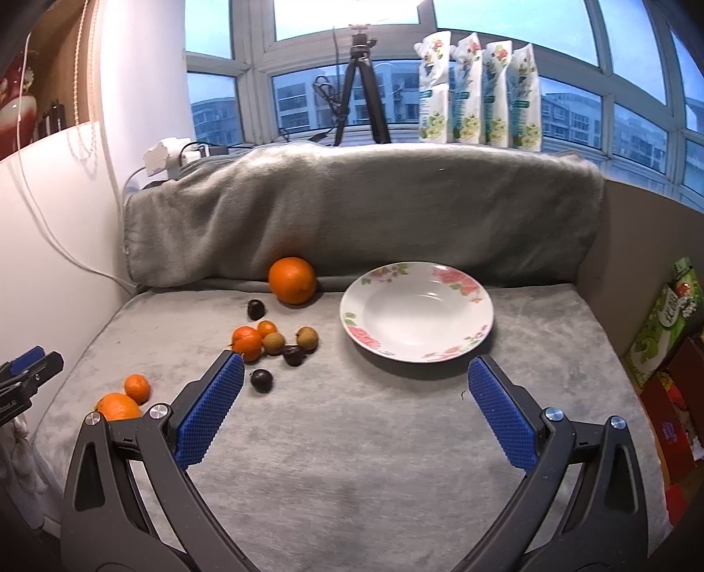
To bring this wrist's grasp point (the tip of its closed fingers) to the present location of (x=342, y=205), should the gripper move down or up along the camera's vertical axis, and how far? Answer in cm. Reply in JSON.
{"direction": "up", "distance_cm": 12.6}

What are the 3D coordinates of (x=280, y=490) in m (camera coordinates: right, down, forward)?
(-0.059, 0.171, 0.163)

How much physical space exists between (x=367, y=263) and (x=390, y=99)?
0.849 metres

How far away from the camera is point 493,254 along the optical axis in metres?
0.341

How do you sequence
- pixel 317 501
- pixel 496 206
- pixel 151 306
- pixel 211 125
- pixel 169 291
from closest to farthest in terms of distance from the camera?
pixel 317 501 → pixel 496 206 → pixel 151 306 → pixel 169 291 → pixel 211 125

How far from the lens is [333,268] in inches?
15.49

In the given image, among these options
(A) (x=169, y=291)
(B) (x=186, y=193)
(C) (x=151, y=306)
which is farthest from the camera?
(A) (x=169, y=291)

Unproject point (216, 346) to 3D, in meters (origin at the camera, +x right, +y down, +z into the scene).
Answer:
(-0.180, 0.090, 0.316)

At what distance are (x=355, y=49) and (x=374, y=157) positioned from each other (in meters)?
0.217

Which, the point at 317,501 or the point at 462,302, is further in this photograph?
the point at 462,302

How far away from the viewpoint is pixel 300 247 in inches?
14.66

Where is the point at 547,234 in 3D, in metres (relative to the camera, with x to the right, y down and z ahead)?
(0.271, -0.061, 0.308)

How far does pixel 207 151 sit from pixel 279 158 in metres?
0.156

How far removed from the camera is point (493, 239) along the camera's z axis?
33.0 centimetres

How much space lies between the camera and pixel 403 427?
0.209m

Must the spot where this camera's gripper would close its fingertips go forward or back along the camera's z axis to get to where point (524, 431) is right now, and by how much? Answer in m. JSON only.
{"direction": "back", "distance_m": 0.069}

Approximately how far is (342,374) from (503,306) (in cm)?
22.8

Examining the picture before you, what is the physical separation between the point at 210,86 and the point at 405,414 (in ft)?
3.608

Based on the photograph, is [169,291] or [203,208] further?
[169,291]

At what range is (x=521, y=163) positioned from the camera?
273mm

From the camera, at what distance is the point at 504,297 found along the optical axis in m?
0.337

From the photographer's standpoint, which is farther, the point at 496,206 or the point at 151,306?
the point at 151,306

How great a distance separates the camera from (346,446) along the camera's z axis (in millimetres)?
199

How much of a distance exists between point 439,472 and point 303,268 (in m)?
0.292

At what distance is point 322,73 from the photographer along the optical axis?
843 millimetres

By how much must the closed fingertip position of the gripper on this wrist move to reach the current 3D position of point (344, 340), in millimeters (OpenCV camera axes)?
(-12, 37, 184)

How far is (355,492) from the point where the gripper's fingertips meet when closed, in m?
0.132
